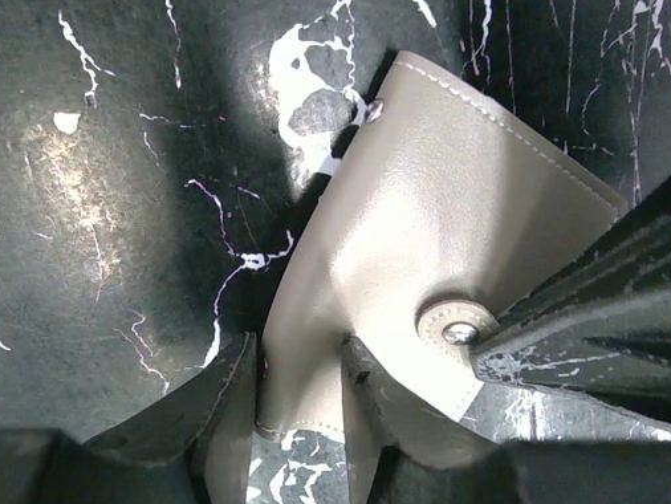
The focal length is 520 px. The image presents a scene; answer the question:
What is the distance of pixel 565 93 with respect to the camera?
0.148m

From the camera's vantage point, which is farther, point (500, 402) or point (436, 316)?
point (500, 402)

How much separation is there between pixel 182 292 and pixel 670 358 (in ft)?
0.387

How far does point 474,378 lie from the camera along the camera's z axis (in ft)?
0.528

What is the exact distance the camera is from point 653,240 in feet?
0.343

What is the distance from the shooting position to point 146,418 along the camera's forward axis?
0.268ft

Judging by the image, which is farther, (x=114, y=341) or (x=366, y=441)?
(x=114, y=341)

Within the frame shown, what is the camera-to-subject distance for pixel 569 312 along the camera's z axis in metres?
0.117

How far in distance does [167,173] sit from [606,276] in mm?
105

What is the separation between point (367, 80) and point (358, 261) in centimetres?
4.6

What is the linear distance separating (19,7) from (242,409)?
10.0 centimetres

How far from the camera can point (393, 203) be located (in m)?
0.133

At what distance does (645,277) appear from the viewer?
0.103m

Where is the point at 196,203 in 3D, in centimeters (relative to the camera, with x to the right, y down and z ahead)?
(-3.6, -1.3, 13.4)

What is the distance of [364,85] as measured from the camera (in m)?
0.134

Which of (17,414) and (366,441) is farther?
(17,414)

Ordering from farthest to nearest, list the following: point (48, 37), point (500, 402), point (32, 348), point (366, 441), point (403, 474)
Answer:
point (500, 402) → point (32, 348) → point (48, 37) → point (366, 441) → point (403, 474)

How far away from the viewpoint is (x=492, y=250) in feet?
0.467

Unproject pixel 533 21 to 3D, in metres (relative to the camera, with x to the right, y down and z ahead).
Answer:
(0.051, -0.059, 0.139)

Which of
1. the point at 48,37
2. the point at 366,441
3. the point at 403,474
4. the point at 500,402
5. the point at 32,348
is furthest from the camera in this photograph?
the point at 500,402

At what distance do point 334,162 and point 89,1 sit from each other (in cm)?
6.8

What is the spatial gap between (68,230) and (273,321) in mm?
58

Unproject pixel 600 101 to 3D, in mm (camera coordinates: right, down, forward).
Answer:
(74, -42, 151)
